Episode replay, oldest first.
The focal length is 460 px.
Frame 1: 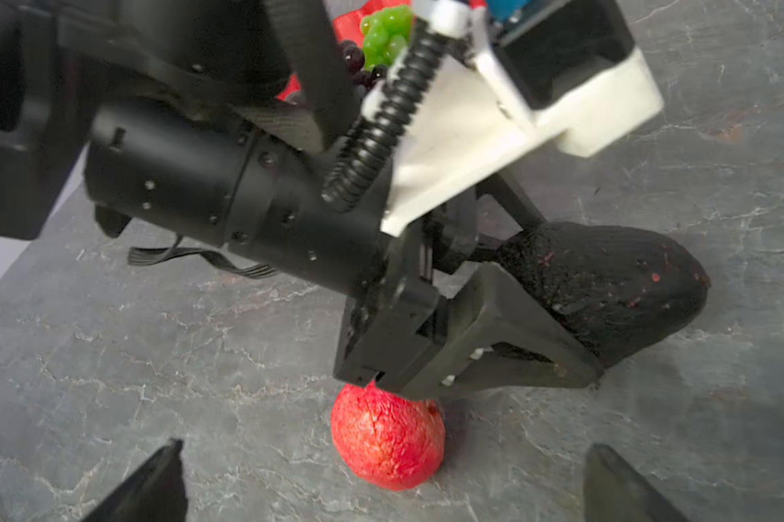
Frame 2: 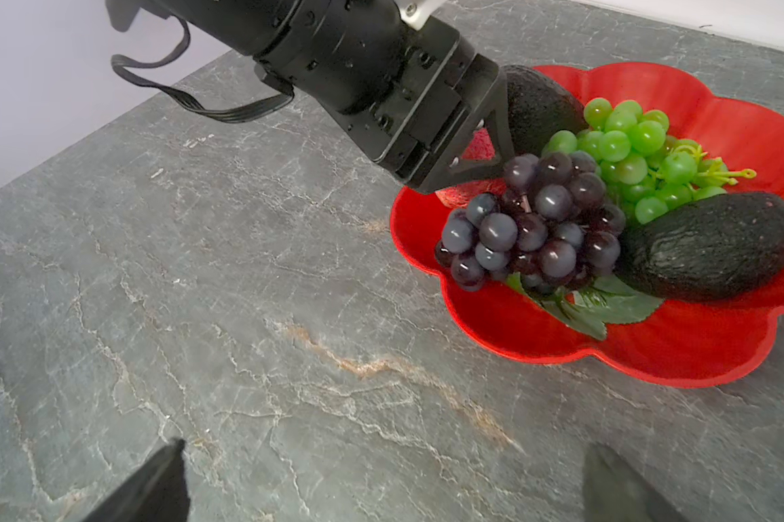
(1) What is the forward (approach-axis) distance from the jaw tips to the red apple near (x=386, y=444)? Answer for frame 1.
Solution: 7.4 centimetres along the approach axis.
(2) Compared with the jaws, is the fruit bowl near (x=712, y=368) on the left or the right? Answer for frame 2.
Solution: Right.
